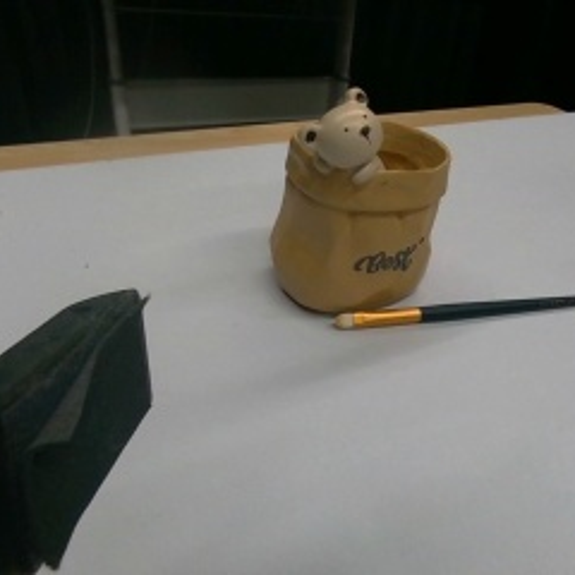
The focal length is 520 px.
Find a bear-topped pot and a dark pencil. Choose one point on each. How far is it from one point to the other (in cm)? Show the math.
Bear-topped pot: at (353, 228), depth ≈ 23.2 cm
Dark pencil: at (446, 312), depth ≈ 26.6 cm
Offset in the image plane ≈ 6.3 cm
Depth offset = 26.6 - 23.2 = 3.4 cm
Total distance = √(offset in the image plane² + depth offset²) = √(6.3² + 3.4²) = 7.2 cm
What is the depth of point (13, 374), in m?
0.063
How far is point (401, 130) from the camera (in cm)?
27.3
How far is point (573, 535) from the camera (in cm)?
17.7
